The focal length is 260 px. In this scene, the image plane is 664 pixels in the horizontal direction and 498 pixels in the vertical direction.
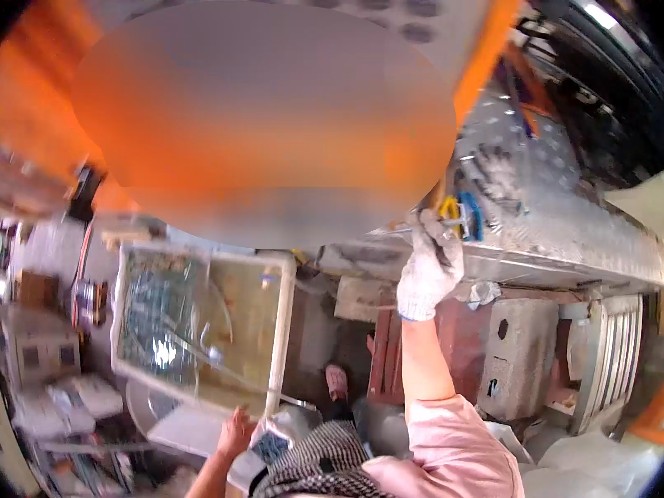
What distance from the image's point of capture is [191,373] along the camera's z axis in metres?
1.006

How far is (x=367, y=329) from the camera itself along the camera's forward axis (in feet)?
4.038

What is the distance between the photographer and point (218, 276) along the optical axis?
1104mm

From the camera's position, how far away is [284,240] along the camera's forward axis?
3.434 feet

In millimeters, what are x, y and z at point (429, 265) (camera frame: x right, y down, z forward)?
(115, 19, 286)

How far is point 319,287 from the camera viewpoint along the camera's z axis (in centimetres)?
126.8

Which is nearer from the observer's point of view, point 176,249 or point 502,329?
point 502,329

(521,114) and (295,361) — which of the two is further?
(295,361)

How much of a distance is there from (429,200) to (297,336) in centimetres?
101.2

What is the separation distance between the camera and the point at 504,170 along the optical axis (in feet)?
1.562

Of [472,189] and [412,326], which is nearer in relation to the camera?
[412,326]

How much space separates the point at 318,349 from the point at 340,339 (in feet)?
0.415

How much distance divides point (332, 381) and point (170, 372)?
2.771 feet

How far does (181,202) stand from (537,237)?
4.504 feet

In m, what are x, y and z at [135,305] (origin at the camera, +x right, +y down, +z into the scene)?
(-1.115, 0.308, 1.105)

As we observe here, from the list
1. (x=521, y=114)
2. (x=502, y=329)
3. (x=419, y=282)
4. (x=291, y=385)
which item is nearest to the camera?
(x=419, y=282)

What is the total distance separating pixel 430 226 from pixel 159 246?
1.318 m

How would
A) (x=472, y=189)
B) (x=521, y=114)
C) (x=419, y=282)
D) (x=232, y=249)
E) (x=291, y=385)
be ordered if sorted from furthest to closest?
(x=291, y=385), (x=232, y=249), (x=521, y=114), (x=472, y=189), (x=419, y=282)

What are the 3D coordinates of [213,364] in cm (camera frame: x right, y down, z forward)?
(-56.0, 54.4, 102.5)

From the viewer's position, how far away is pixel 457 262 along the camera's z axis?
0.281m

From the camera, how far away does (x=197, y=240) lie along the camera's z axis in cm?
109.2

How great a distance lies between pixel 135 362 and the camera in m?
1.043

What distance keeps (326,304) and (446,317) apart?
64.7 cm
